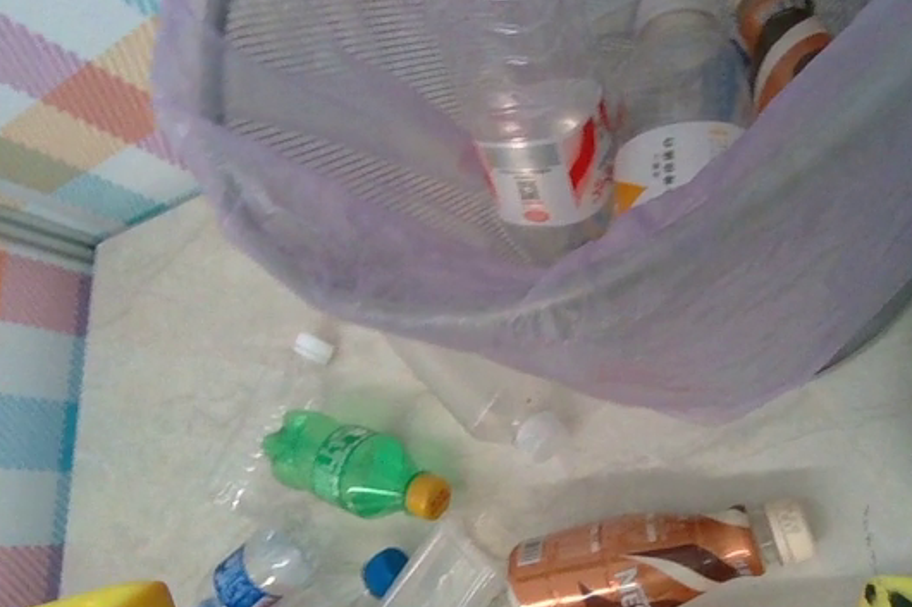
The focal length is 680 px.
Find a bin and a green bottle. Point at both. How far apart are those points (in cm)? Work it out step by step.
Bin: pixel (788, 272), depth ≈ 14.5 cm
Green bottle: pixel (348, 470), depth ≈ 46.8 cm
Gap across the image ≈ 19.3 cm
Depth gap = 46.8 - 14.5 = 32.3 cm
Distance = √(gap across the image² + depth gap²) = √(19.3² + 32.3²) = 37.6 cm
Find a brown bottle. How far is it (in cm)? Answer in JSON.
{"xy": [640, 566], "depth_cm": 35.3}
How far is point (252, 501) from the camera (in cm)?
60.3
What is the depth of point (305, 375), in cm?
59.6
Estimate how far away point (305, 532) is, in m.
0.56
